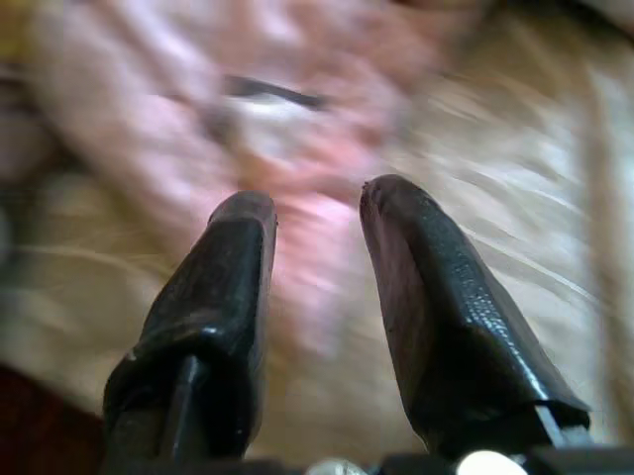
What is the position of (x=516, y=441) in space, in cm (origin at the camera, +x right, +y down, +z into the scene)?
(3.3, 3.4, 6.4)

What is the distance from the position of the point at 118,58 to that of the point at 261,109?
63mm

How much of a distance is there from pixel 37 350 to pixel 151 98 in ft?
0.43

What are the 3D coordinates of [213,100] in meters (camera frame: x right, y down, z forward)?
(-0.044, -0.060, 0.178)

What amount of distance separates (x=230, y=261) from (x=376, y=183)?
1.83 inches

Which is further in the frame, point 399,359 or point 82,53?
point 82,53

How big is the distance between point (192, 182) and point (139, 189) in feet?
0.07

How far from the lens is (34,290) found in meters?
0.19

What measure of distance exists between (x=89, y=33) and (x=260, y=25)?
0.07m

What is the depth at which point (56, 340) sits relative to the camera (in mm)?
185

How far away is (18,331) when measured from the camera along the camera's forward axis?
19.1 cm

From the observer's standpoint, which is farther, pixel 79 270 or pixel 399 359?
pixel 79 270

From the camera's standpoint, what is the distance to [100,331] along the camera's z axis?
0.582 ft

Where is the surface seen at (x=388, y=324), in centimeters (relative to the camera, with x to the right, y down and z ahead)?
(1.5, 1.8, 7.9)

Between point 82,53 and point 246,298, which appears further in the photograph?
point 82,53

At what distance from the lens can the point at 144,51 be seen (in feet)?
0.57

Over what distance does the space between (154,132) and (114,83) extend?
0.03 m

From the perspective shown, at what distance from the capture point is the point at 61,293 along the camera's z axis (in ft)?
0.60

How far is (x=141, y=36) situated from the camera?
173 millimetres

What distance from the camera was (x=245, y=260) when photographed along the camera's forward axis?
0.07m

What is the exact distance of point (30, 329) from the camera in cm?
18.9
